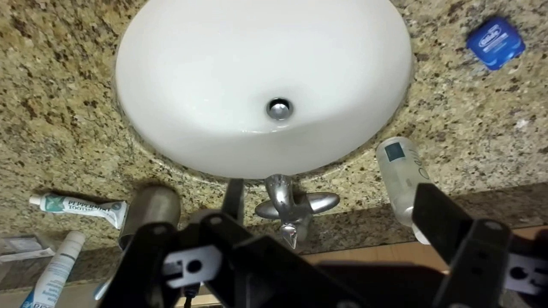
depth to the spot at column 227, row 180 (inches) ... 23
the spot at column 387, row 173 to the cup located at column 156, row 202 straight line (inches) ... 15
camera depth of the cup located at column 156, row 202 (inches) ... 21
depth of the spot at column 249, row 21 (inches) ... 15
